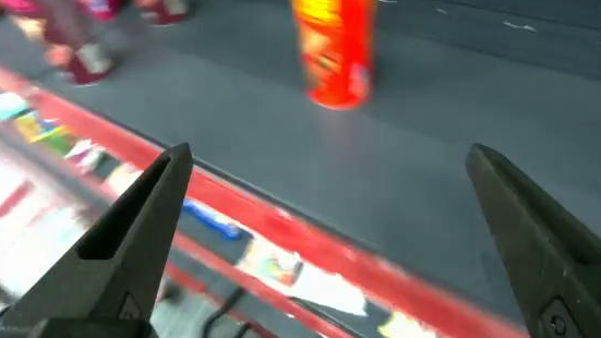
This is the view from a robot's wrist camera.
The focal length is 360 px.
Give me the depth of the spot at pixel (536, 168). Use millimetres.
318
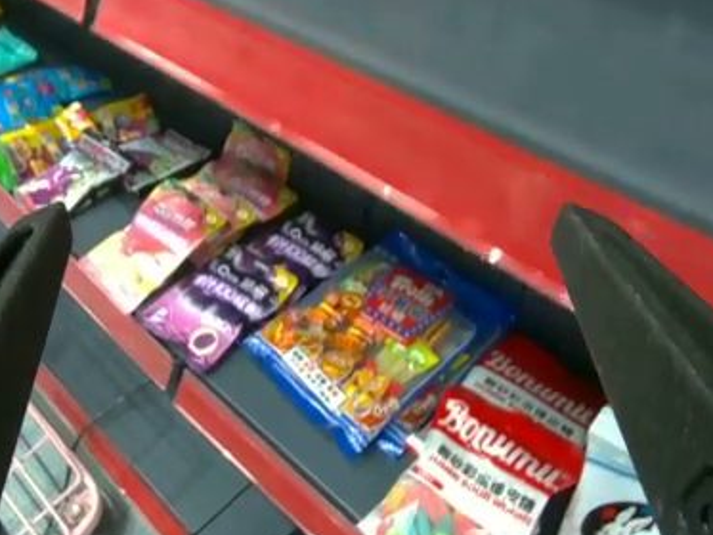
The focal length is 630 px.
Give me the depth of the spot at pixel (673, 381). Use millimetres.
96
